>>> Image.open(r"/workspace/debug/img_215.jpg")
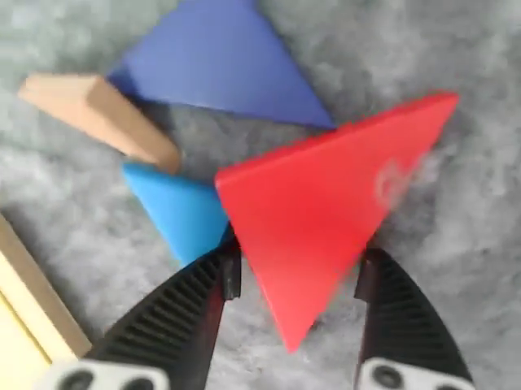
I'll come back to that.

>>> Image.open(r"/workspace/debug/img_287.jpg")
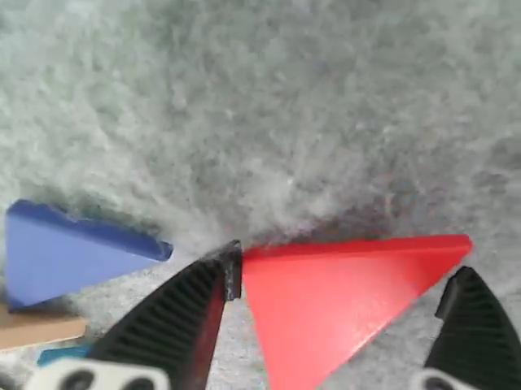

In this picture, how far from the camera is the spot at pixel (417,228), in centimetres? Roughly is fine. 12
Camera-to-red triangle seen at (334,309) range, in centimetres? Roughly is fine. 11
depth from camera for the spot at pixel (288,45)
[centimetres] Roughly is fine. 9
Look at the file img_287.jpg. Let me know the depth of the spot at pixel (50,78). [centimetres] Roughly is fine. 10
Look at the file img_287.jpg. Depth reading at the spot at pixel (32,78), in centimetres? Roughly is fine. 10
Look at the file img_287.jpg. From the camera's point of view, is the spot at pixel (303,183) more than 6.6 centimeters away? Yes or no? Yes.
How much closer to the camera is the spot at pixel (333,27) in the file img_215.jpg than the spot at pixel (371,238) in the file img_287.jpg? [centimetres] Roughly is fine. 2
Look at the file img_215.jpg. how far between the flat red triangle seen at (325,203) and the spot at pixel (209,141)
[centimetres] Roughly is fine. 4
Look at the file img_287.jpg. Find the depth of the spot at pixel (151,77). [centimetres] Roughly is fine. 10
